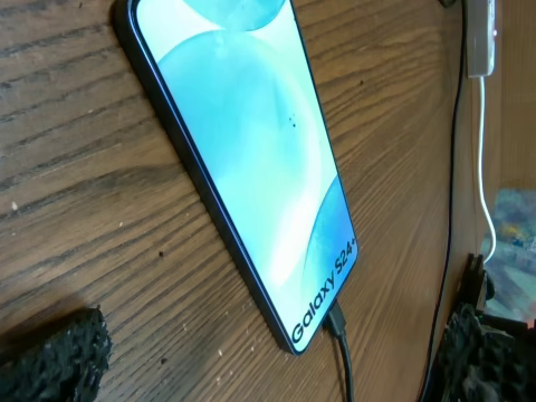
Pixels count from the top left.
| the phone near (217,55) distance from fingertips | 8.4cm |
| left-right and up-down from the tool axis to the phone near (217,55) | left by 1.9cm, up by 6.4cm |
